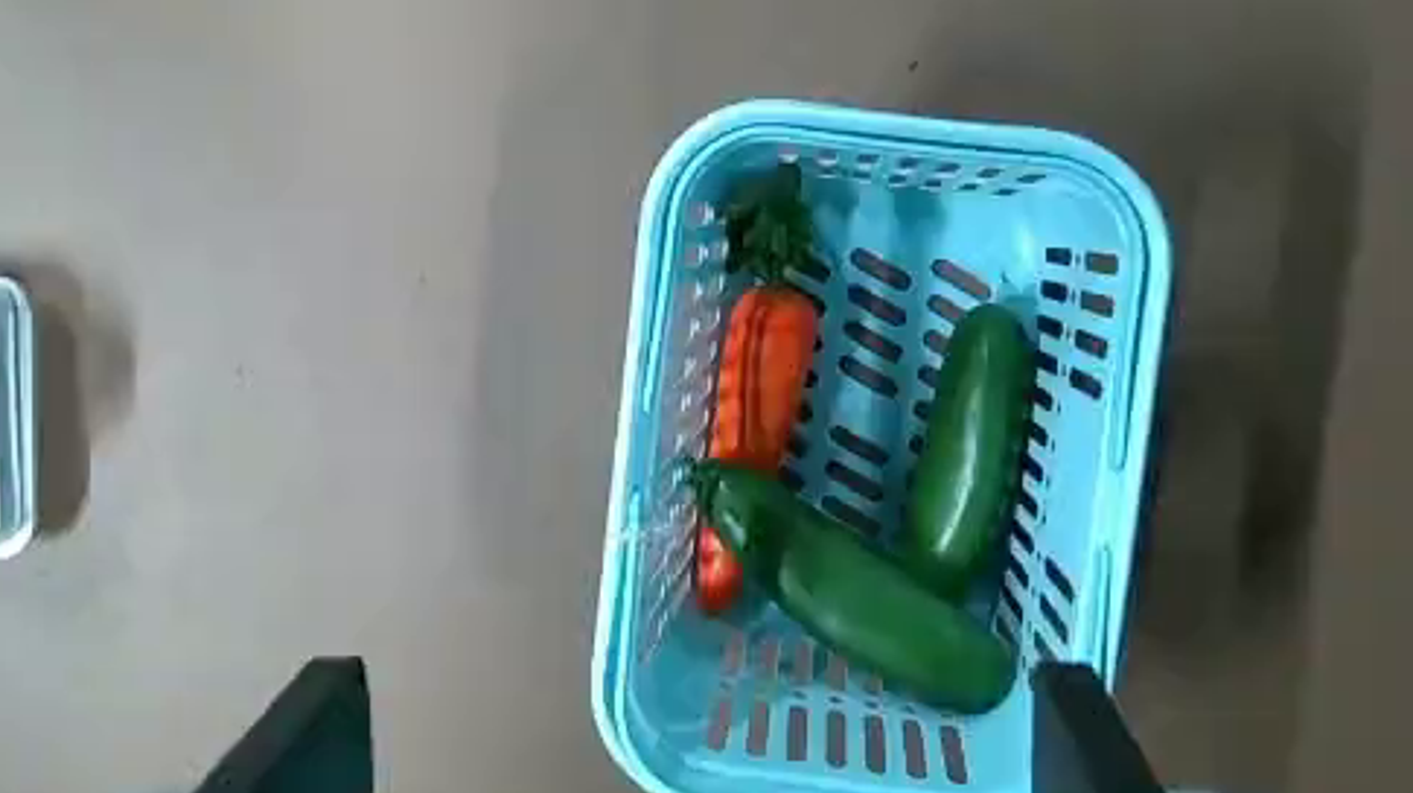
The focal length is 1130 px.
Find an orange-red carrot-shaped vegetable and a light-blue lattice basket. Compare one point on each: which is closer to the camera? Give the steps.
Orange-red carrot-shaped vegetable: pixel (761, 377), depth ≈ 54.0 cm
Light-blue lattice basket: pixel (662, 537), depth ≈ 48.7 cm
Comparison: 48.7 < 54.0
Answer: light-blue lattice basket
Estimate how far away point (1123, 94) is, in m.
0.565
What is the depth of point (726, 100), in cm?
57.5
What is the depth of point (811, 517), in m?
0.527
